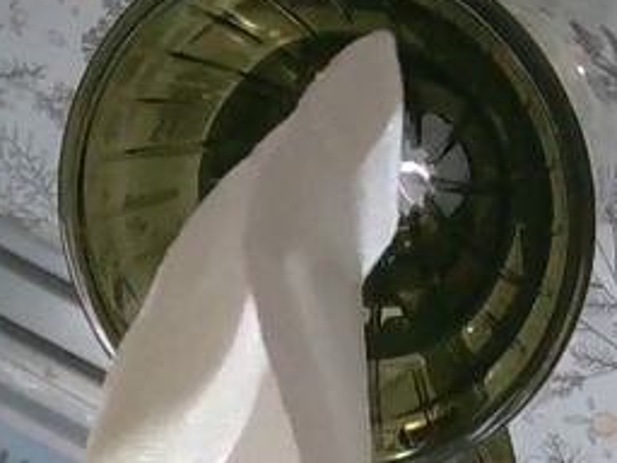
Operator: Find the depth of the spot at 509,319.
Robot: 0.185 m
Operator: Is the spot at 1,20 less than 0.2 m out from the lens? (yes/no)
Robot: No
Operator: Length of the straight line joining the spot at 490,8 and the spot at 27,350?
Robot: 0.309 m
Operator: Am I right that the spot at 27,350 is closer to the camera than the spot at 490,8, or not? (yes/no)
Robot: No
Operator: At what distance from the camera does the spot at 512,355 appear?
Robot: 0.180 m
